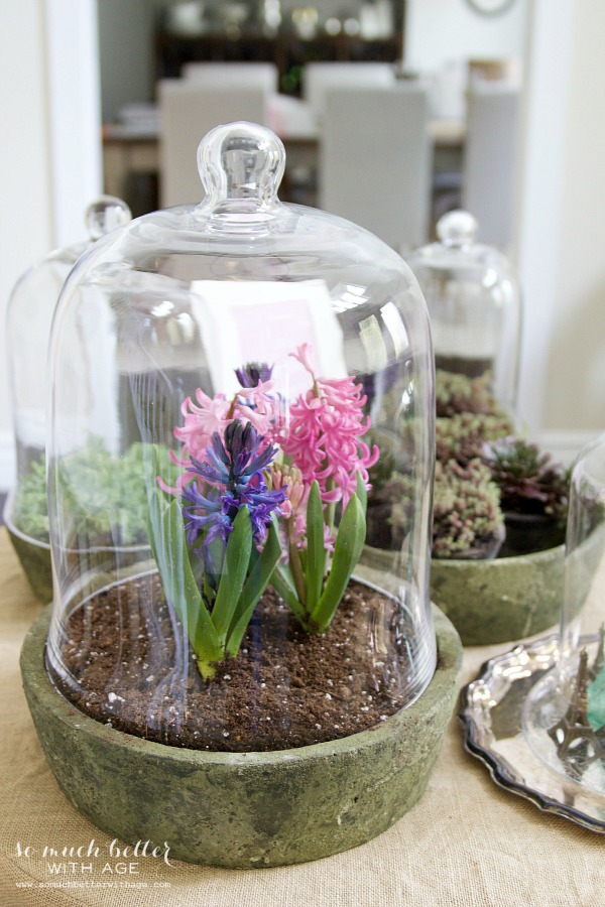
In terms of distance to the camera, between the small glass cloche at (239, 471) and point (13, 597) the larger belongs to point (13, 597).
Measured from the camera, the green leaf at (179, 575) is 0.840 meters away.
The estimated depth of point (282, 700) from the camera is 0.821 meters.
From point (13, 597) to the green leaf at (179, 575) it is 0.343 meters.
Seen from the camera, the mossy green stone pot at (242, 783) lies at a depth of 0.776 meters.
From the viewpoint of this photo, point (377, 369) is 0.912 meters away.
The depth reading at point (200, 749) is 0.799 meters.
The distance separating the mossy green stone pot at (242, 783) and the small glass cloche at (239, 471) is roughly 0.182 meters.
